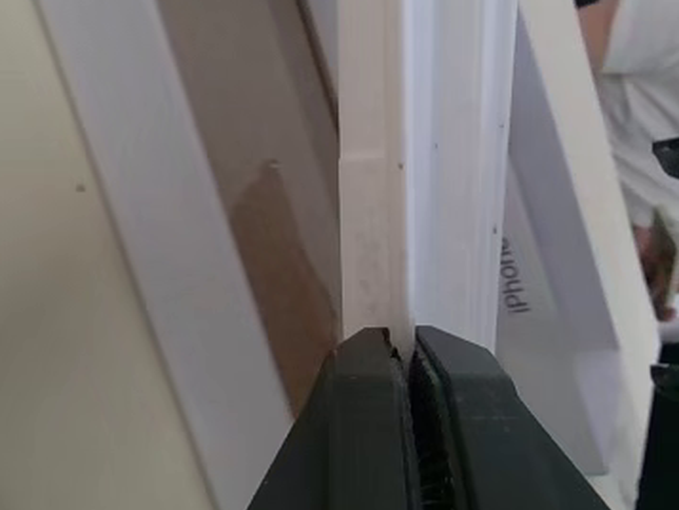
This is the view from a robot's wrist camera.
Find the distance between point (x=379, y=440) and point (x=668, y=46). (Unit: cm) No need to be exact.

105

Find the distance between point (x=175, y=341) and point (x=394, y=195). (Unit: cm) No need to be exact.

9

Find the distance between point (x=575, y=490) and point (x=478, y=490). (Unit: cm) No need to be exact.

1

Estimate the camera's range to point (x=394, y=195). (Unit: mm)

93

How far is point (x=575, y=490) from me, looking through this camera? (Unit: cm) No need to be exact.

7

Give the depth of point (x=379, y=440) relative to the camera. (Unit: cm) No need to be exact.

7

